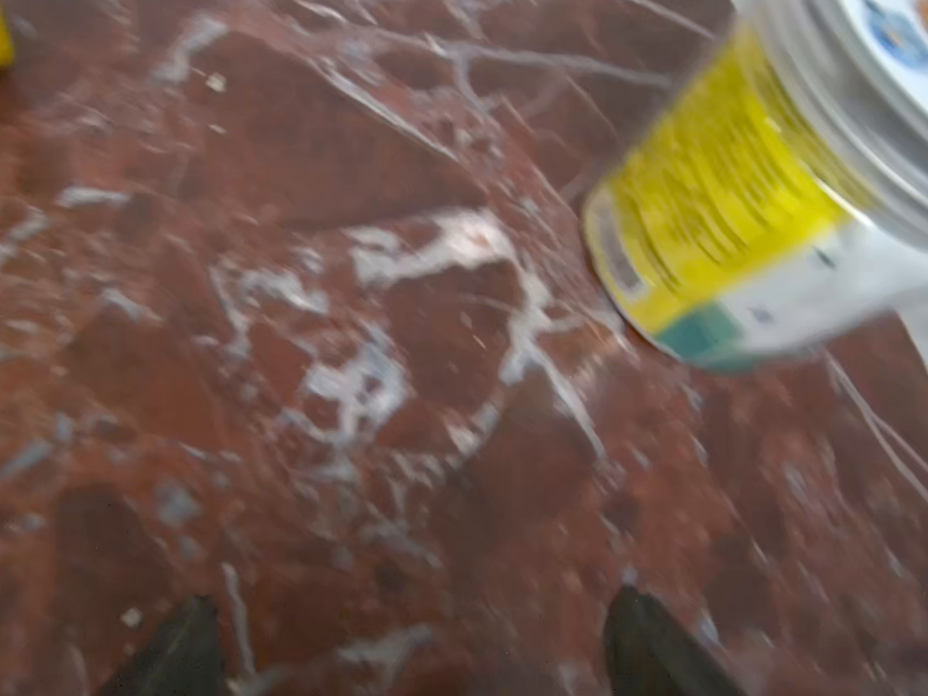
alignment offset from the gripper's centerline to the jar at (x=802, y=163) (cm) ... 8 right; 6 up
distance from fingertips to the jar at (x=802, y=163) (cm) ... 12
